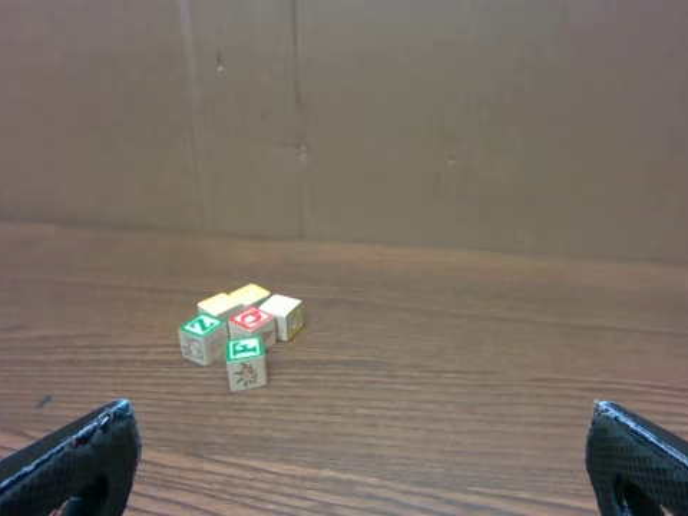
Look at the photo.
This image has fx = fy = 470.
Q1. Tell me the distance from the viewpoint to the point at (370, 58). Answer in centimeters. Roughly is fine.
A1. approximately 54 centimeters

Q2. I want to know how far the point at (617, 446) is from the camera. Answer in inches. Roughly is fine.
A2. approximately 3 inches

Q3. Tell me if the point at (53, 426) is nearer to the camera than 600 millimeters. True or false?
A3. true

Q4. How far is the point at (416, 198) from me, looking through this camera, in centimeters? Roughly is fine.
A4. approximately 60 centimeters

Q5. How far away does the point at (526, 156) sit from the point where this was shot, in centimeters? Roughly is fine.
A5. approximately 55 centimeters

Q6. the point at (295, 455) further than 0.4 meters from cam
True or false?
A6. false

